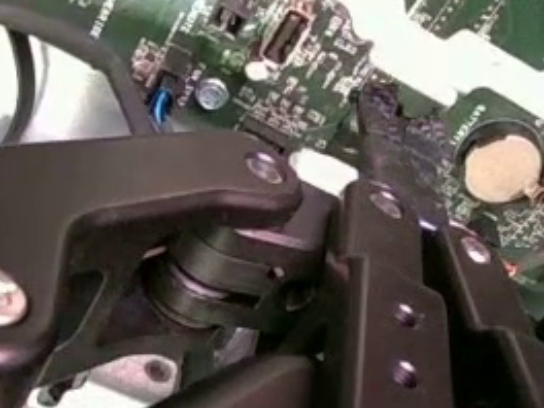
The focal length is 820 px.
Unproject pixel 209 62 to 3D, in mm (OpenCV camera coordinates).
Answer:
(-15, -34, 196)

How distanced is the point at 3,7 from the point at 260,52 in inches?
2.30

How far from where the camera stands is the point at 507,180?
203mm

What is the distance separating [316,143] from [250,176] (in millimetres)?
96

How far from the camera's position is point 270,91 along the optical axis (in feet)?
0.655

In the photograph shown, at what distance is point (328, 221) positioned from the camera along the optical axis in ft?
0.409

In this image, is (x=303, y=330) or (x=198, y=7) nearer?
(x=303, y=330)

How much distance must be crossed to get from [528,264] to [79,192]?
15.1cm

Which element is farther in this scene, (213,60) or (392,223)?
(213,60)

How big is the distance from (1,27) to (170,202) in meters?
0.130

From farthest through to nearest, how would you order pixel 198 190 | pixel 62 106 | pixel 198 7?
pixel 62 106, pixel 198 7, pixel 198 190

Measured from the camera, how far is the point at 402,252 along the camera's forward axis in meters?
0.114

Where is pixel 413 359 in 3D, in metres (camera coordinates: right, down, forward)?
(0.015, 0.016, 0.085)

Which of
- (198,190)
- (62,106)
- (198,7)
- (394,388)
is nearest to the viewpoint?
(394,388)

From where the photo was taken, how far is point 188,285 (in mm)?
110

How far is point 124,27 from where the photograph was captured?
19.3cm

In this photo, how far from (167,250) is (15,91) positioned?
12.6cm

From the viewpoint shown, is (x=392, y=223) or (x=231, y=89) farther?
(x=231, y=89)

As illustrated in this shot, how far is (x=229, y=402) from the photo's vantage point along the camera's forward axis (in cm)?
7.8

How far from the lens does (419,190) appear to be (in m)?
0.140

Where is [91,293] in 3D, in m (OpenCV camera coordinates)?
(-0.021, 0.011, 0.099)

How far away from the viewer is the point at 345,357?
82mm
